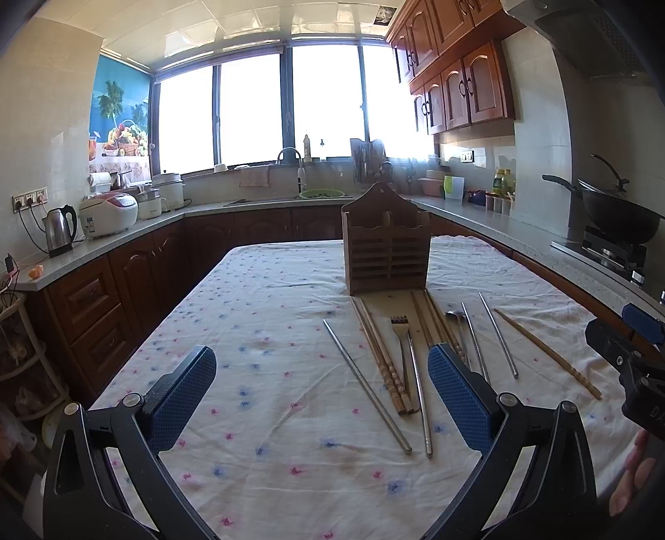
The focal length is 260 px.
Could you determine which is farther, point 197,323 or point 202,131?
point 202,131

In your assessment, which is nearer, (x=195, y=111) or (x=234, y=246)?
(x=234, y=246)

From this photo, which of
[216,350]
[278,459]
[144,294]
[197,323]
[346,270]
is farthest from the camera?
[144,294]

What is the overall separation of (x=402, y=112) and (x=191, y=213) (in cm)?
189.3

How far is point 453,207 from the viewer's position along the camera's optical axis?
1.109 metres

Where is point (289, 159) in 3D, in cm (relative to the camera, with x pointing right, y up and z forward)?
(-23.9, 90.1, 189.7)

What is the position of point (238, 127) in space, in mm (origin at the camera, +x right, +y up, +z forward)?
(-722, 1284, 1930)

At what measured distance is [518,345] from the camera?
10.08 inches

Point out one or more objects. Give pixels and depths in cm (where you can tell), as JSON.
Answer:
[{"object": "wooden utensil holder", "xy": [386, 253], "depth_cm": 41.1}, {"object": "sink", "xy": [290, 199]}, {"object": "fork", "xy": [401, 332], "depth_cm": 31.3}, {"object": "flowered tablecloth", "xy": [266, 315], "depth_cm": 37.7}, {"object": "kettle", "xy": [60, 229]}]

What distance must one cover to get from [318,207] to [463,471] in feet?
4.720

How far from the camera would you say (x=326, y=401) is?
8.72 inches

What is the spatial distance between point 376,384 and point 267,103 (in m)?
2.330

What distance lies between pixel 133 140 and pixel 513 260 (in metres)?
2.633

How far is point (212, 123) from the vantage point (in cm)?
188.3

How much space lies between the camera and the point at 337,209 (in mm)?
1465

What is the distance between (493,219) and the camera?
854 mm

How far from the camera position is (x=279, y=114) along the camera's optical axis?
189.5cm

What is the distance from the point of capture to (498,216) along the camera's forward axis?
90.9 cm
